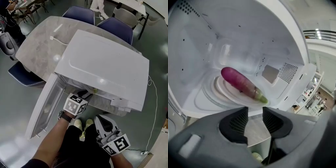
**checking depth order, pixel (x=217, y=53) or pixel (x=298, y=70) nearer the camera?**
Pixel (x=298, y=70) is nearer.

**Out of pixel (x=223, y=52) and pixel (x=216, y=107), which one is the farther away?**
That would be pixel (x=223, y=52).

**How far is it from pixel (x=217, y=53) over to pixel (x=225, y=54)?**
Around 4.6cm.

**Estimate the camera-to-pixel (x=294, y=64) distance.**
I'd say 13.2cm.

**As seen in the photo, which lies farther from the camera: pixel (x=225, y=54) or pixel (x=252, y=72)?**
Pixel (x=252, y=72) is deeper.

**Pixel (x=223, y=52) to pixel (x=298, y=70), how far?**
They're about 35.6cm apart.

